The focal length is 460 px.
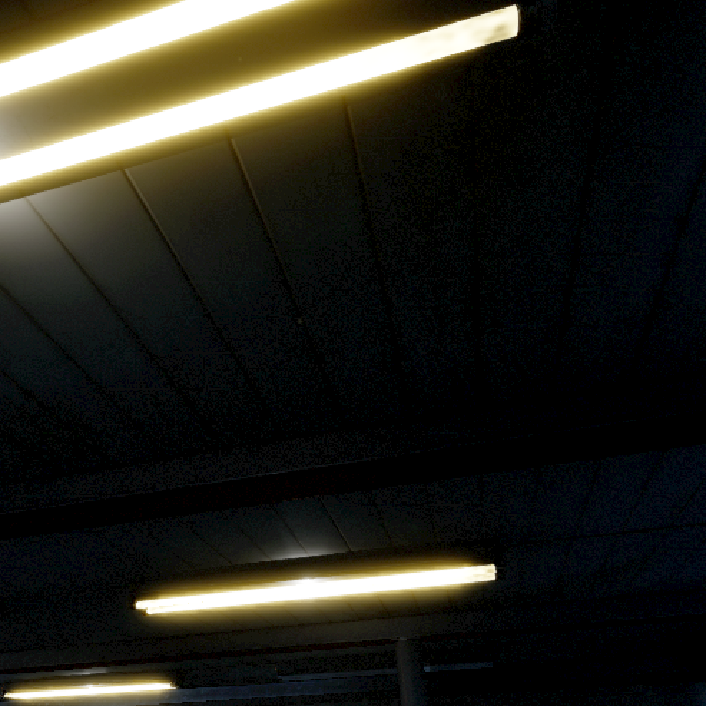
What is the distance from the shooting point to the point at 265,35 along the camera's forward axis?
38.4 inches

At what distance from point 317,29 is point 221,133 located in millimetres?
394

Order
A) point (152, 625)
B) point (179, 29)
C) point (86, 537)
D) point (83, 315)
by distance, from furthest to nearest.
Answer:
point (152, 625) > point (86, 537) > point (83, 315) > point (179, 29)

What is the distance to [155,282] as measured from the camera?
158 centimetres

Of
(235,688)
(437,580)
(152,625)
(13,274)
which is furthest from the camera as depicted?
(235,688)

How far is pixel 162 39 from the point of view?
89cm

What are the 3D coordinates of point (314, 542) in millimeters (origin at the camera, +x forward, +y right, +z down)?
(3406, -301, 1396)

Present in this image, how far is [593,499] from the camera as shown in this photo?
3.09 meters

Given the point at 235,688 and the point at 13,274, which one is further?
the point at 235,688

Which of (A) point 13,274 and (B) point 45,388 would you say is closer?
(A) point 13,274

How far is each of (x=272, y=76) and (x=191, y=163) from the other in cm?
39

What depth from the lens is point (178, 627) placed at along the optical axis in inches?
199

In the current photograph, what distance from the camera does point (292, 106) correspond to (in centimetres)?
109

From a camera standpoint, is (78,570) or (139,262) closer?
(139,262)

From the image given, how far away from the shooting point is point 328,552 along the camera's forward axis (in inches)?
140

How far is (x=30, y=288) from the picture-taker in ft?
5.11

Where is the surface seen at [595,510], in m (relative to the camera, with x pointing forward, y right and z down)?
(3.22, 1.61, 1.06)

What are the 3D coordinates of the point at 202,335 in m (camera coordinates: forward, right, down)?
(1.79, -0.60, -0.07)

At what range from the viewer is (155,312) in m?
1.68

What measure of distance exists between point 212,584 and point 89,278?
3.03 meters

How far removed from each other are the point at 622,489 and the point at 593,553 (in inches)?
45.7

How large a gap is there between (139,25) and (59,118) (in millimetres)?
355

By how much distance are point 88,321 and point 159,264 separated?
1.41 ft
